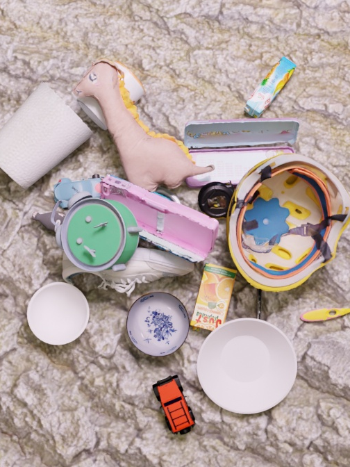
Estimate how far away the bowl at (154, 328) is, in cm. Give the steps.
Endpoints: (158, 291), (158, 356)
Actual span ~ 11.6 cm
Apparent span = 356 - 291 = 65 px
Focal length ~ 640 px
Depth = focal length * actual span / apparent span = 640 * 11.6 / 65 = 114.2 cm
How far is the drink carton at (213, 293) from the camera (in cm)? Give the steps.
Endpoints: (220, 266), (205, 329)
Actual span ~ 11.9 cm
Apparent span = sqrt((220 - 205)**2 + (329 - 266)**2) = 65 px
Depth = focal length * actual span / apparent span = 640 * 11.9 / 65 = 117.2 cm
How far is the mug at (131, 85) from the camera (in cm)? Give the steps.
Endpoints: (84, 112), (130, 70)
Actual span ~ 11.9 cm
Apparent span = sqrt((130 - 84)**2 + (112 - 70)**2) = 62 px
Depth = focal length * actual span / apparent span = 640 * 11.9 / 62 = 122.8 cm
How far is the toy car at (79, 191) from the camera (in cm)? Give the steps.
Endpoints: (54, 194), (98, 189)
Actual span ~ 8.5 cm
Apparent span = sqrt((98 - 54)**2 + (194 - 189)**2) = 44 px
Depth = focal length * actual span / apparent span = 640 * 8.5 / 44 = 123.6 cm
